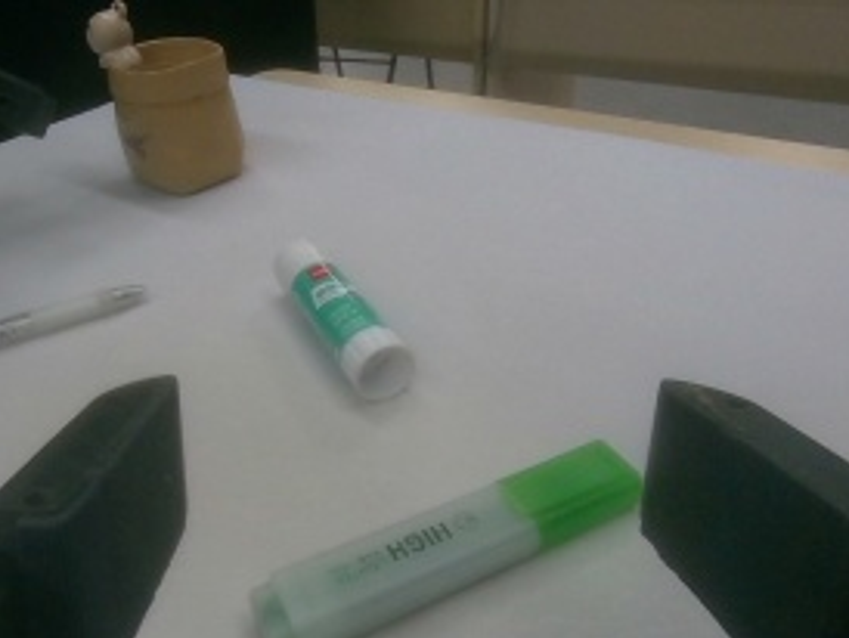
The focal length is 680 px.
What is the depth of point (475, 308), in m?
0.31
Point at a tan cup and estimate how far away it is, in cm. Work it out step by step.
Pixel: (178, 119)
Edges: (118, 129), (233, 103)
Span in pixels = sqrt((233 - 118)^2 + (129 - 103)^2) = 118 px
Actual span ≈ 7.3 cm
Distance from the camera = focal length * actual span / span in pixels = 680 * 7.3 / 118 = 42.1 cm
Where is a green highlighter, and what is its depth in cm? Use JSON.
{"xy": [373, 580], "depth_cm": 18.1}
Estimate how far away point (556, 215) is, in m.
0.37
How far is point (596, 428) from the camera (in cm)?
24.1
